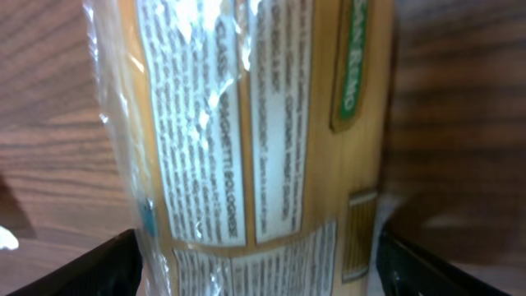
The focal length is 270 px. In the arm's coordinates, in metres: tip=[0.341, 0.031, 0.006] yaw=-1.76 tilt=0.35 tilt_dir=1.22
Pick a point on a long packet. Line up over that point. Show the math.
Long packet: pixel (243, 82)
Where the gripper would land: (274, 217)
Gap right in the picture ≈ 0.004 m
Gap up in the picture ≈ 0.059 m
Picture right, in the arm's axes = (cos(yaw), sin(yaw)) = (cos(-1.76), sin(-1.76)) = (-0.188, -0.982)
Picture up, in the arm's axes = (-sin(yaw), cos(yaw)) = (0.982, -0.188)
Move = gap right * picture right + gap up * picture up = 0.004 * (-0.188, -0.982) + 0.059 * (0.982, -0.188) = (0.057, -0.015) m
New position = tip + move = (0.341, 0.031) + (0.057, -0.015) = (0.398, 0.016) m
Length of the move = sqrt(0.057^2 + (-0.015)^2) = 0.059 m
Lined up already (within 0.02 m)? 0.059 >= 0.02, so no
